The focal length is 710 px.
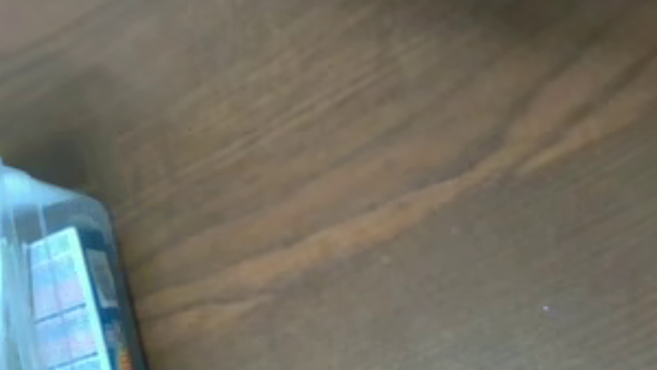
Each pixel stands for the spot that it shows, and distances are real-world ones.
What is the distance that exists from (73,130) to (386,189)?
20.1 centimetres

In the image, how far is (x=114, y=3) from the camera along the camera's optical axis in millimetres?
439

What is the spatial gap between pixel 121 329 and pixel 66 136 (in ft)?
0.42

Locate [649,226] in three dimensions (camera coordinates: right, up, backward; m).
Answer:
(0.144, -0.019, -0.319)

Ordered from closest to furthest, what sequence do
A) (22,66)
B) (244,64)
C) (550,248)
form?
(550,248)
(244,64)
(22,66)

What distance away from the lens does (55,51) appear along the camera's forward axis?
448mm

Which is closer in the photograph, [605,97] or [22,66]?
[605,97]

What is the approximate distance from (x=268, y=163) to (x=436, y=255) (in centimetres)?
10.5

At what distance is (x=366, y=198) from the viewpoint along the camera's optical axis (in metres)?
0.36

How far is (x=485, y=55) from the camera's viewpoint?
358 mm

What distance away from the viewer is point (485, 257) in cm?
34.0

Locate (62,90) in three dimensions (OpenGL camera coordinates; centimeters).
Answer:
(-16.4, 5.7, -44.1)

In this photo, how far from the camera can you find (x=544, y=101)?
1.131 ft

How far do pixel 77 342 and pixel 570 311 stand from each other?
250 millimetres

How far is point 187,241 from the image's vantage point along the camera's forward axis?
0.39m

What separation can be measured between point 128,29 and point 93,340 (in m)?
0.19

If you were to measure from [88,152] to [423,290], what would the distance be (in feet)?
0.72

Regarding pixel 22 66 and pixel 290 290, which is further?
pixel 22 66

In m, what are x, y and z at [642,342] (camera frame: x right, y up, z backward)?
(0.140, -0.070, -0.311)

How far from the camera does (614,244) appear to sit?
0.32 m

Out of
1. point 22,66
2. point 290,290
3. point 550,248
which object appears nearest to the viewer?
point 550,248

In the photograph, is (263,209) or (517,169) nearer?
(517,169)

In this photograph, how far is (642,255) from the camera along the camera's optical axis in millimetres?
318
